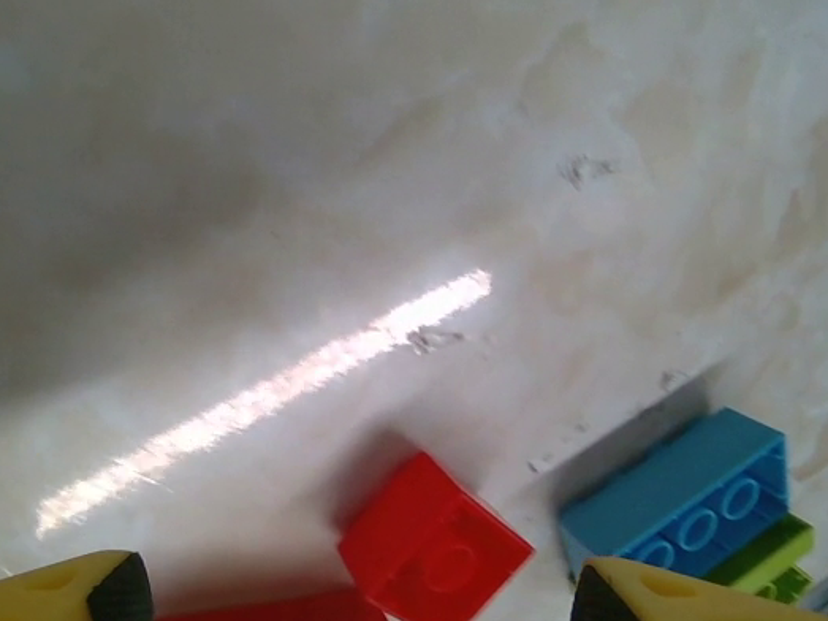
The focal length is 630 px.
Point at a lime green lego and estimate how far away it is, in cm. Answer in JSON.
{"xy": [774, 550], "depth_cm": 17.8}
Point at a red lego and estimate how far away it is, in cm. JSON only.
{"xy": [426, 553], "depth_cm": 13.8}
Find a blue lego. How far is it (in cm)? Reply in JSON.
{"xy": [708, 490], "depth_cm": 16.5}
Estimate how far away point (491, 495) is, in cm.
16.9
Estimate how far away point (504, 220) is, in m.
0.140
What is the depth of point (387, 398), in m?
0.146
